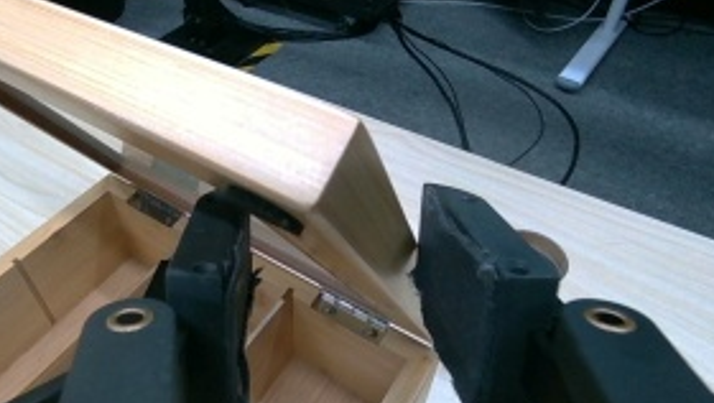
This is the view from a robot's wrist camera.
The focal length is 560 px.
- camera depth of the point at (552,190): 464 millimeters.
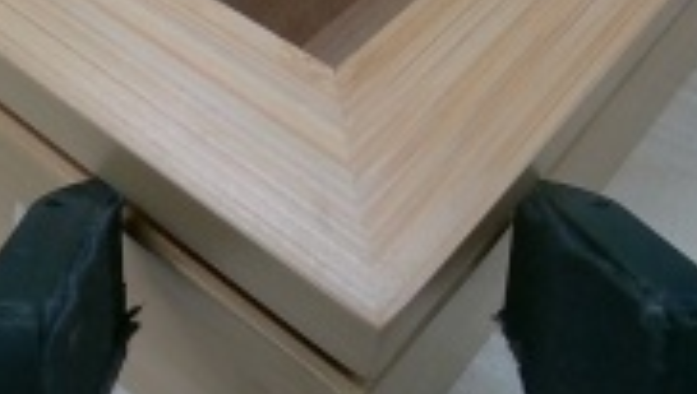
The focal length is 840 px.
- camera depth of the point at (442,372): 133 millimeters.
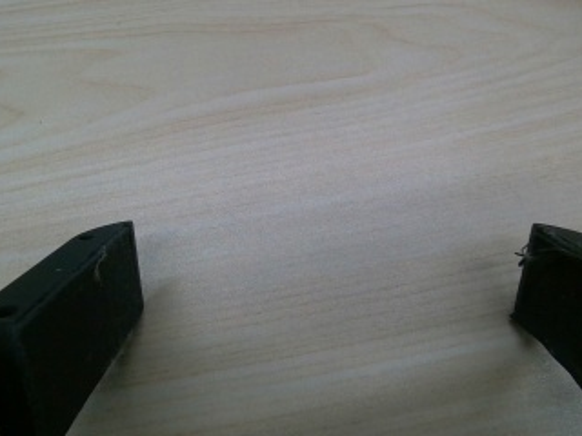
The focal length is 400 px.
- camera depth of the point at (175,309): 102 millimeters.
